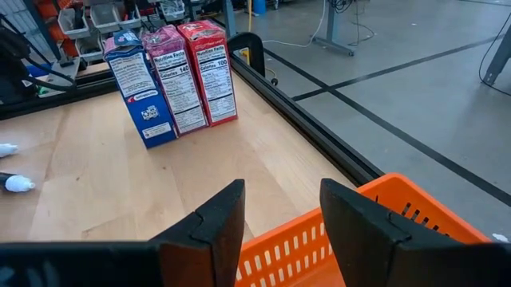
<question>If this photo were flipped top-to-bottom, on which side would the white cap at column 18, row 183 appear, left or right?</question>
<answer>Left</answer>
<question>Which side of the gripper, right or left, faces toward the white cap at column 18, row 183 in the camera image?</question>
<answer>Left</answer>
